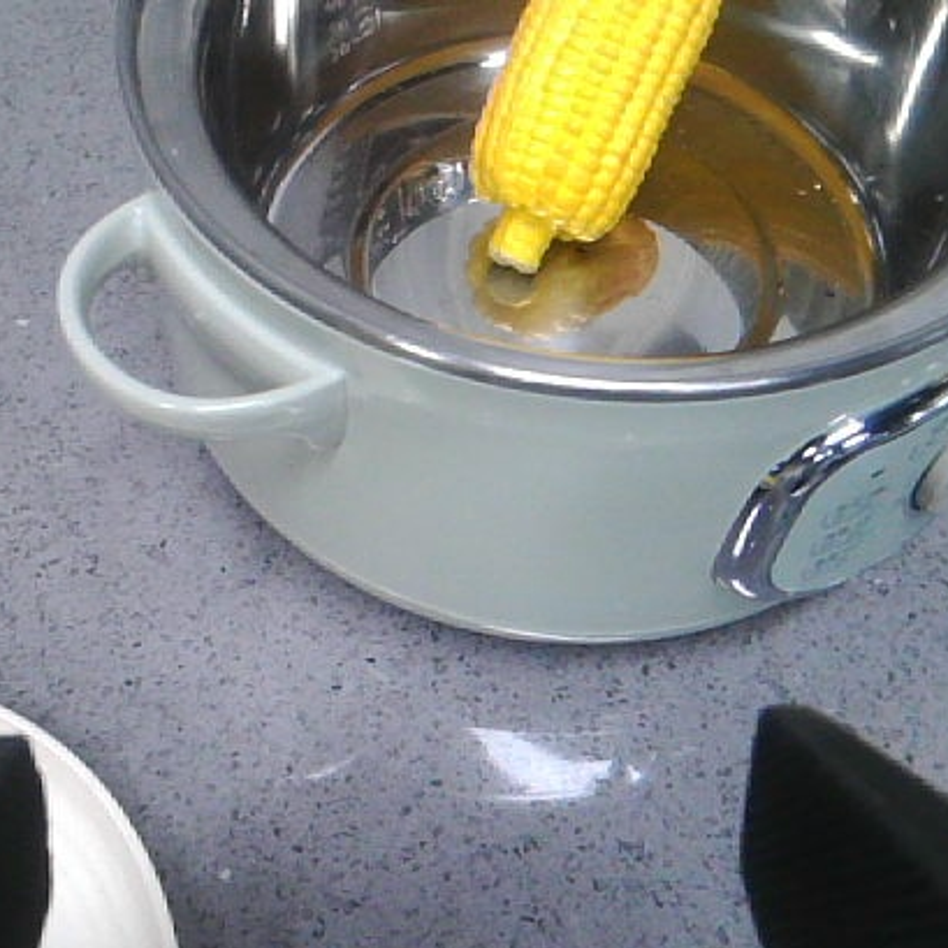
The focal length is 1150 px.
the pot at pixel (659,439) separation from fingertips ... 0.135 m.
